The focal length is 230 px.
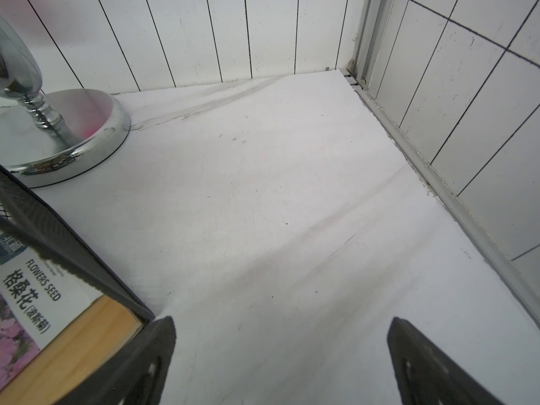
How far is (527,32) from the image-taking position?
0.185 metres

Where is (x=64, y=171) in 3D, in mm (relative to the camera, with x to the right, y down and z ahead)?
(-207, -29, 241)

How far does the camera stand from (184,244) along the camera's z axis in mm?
195

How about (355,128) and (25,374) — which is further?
(355,128)

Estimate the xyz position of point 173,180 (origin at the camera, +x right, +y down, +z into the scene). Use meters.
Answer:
(-0.098, -0.022, 0.240)

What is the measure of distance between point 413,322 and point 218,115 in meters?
0.299

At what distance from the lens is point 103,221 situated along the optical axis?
0.212 m

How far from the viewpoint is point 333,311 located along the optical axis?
15.9cm

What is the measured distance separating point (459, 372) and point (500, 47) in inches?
11.46

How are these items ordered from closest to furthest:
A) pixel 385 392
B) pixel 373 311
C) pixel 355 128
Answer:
pixel 385 392 < pixel 373 311 < pixel 355 128

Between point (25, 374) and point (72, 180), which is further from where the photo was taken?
point (72, 180)

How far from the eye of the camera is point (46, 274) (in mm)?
173

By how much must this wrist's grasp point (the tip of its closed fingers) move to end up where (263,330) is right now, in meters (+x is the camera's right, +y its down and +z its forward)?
(-0.010, 0.030, 0.059)

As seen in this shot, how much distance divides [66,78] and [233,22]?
0.843 feet

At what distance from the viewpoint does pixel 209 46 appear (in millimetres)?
349

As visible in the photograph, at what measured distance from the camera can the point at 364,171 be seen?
0.795 feet

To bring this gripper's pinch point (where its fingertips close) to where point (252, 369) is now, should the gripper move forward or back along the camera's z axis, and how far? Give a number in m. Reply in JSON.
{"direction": "forward", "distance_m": 0.046}

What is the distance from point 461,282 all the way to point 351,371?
111 millimetres

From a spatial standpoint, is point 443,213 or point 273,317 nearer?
point 273,317

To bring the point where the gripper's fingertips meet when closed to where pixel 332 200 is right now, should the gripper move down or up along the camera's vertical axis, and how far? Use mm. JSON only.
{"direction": "up", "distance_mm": 53}

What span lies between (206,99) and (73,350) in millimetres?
297

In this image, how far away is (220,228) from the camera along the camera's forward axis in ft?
0.665

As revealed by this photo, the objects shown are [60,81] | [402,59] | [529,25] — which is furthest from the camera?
[60,81]

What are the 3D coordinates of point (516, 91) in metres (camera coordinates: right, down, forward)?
(0.232, -0.097, 0.199)

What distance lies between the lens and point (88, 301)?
15.9cm

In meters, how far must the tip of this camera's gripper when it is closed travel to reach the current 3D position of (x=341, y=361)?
0.074

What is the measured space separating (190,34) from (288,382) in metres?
0.403
